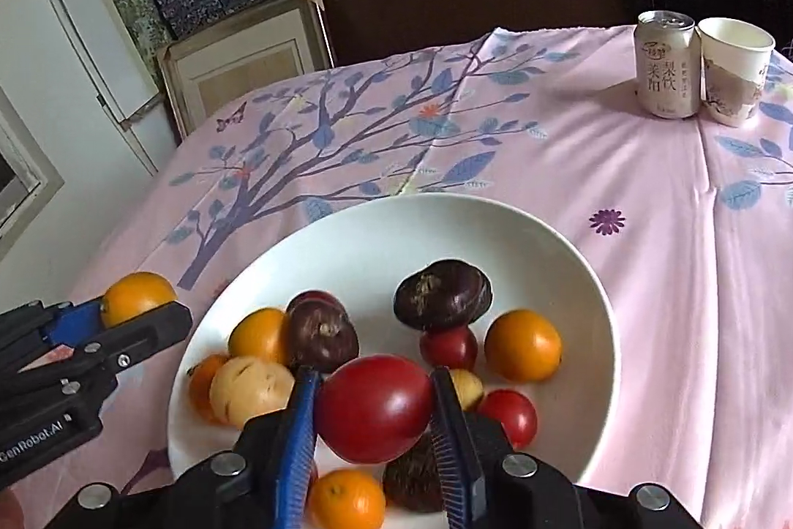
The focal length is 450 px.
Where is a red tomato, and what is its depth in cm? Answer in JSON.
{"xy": [374, 407], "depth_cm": 11.0}
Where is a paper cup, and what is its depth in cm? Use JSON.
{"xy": [736, 50], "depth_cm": 24.2}
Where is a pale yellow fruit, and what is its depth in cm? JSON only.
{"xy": [248, 387], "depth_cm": 19.3}
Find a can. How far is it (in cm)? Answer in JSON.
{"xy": [666, 40], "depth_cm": 28.4}
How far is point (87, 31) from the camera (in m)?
1.108
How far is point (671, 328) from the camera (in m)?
0.213
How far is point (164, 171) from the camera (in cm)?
60.2
